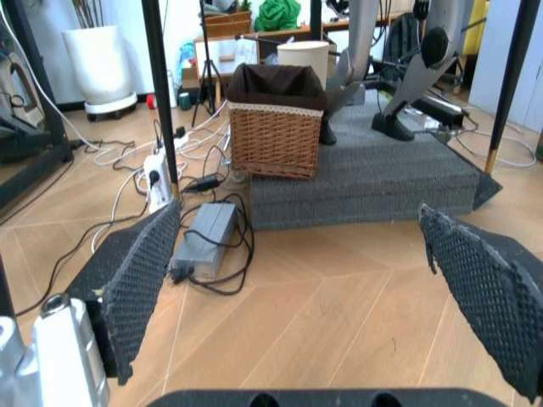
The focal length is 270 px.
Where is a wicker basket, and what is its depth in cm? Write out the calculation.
Position in the image: (274, 137)
Opposite edges: (233, 137), (317, 144)
Span in pixels = sqrt((317 - 233)**2 + (144 - 137)**2) = 84 px
True span ~ 27.5 cm
Depth = focal length * true span / span in pixels = 270 * 27.5 / 84 = 88.4 cm
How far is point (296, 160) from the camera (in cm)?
91.2
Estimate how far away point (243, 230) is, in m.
0.948
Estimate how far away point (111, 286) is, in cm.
6.9
